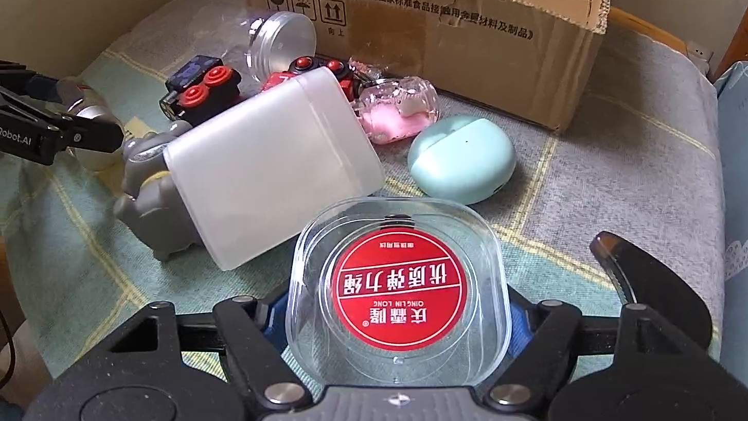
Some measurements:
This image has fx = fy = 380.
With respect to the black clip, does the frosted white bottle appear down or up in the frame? up
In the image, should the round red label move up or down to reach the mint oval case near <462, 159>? up
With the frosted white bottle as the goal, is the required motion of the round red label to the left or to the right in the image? left
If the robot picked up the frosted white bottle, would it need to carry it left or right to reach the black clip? right
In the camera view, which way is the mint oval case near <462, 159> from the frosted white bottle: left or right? right
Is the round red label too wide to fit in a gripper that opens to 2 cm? yes
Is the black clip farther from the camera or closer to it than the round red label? farther
